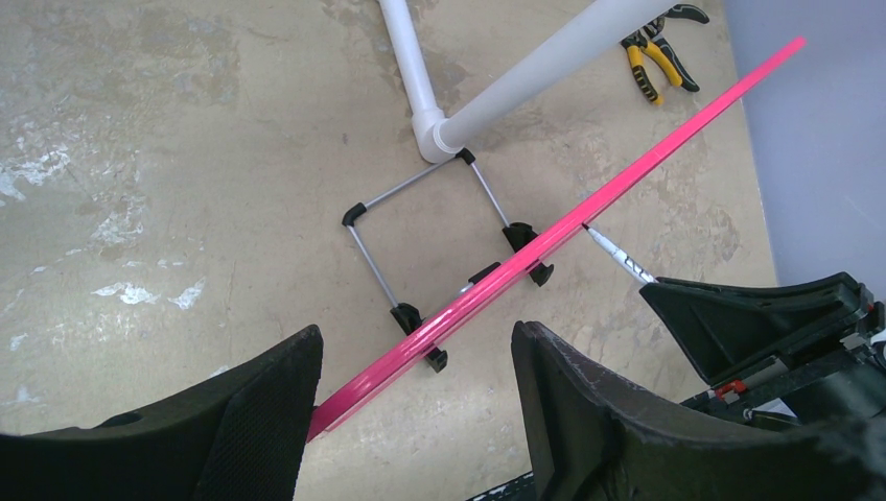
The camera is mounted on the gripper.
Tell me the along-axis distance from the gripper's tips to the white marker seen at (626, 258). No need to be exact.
That'd be 0.16 m.
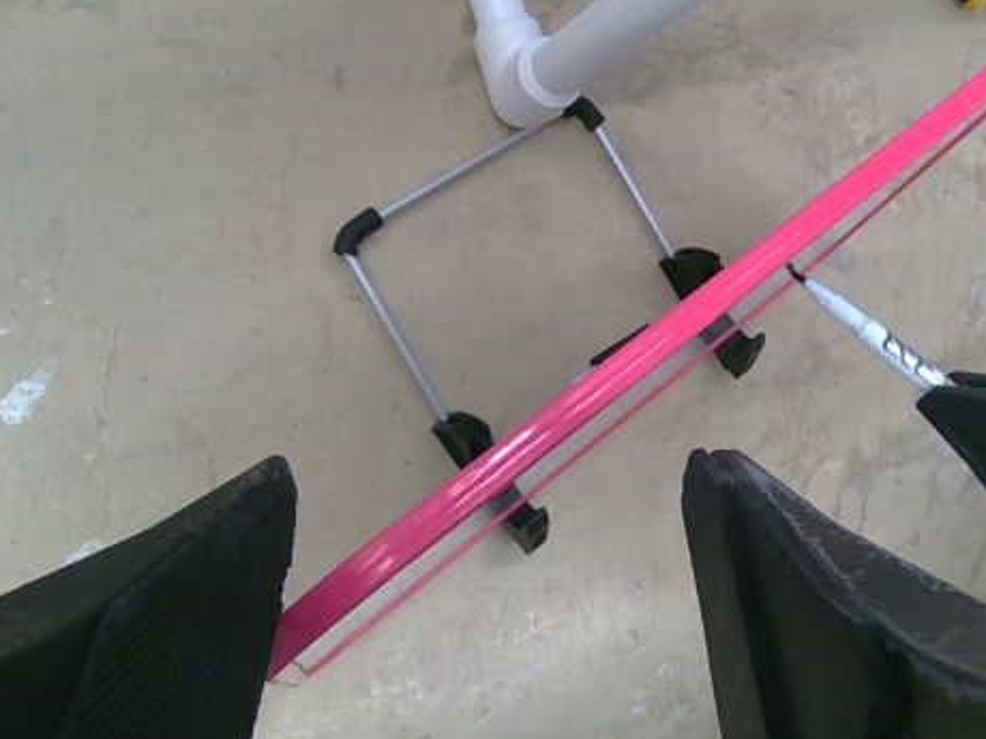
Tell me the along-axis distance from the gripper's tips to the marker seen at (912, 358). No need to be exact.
That'd be 0.14 m.
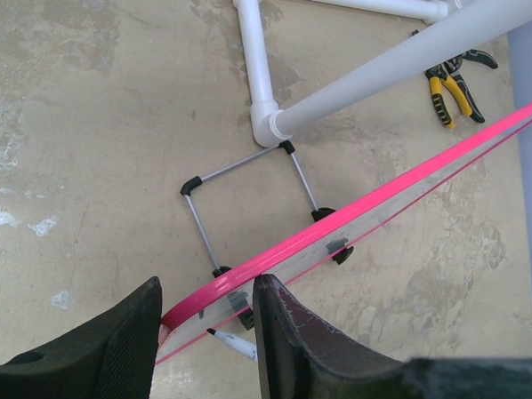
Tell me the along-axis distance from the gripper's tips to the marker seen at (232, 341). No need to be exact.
That'd be 0.09 m.
